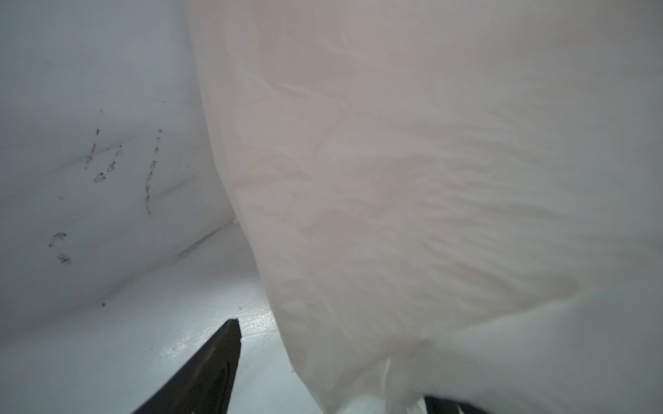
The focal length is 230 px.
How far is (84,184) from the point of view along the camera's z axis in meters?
0.126

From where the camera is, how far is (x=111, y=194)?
131 millimetres

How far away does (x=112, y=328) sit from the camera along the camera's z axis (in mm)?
130

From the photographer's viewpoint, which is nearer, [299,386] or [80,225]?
[80,225]

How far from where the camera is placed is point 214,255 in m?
0.155

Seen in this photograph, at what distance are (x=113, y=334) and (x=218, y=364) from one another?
102mm

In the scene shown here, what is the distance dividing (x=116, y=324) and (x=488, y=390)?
0.179 metres

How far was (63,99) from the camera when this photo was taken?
0.124 metres

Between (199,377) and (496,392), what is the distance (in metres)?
0.087

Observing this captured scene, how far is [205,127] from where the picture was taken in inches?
6.08

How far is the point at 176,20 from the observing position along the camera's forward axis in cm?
14.9

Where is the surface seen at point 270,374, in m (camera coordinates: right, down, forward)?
(-0.042, 0.119, 0.169)

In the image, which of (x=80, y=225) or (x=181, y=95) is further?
(x=181, y=95)

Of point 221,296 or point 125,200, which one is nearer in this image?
point 125,200

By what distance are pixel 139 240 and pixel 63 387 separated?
0.248 feet

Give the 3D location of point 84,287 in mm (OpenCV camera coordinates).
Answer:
(-132, 44, 125)

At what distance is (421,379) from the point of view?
0.085 metres

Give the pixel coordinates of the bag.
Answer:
(394, 179)
